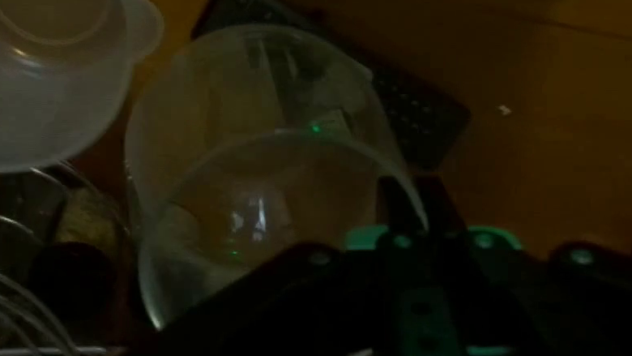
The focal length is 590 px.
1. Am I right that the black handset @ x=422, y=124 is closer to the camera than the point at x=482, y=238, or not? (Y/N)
N
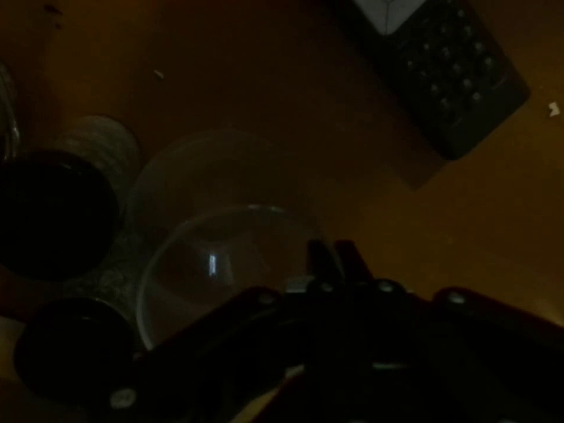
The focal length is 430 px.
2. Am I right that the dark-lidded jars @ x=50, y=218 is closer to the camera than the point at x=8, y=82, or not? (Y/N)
Y
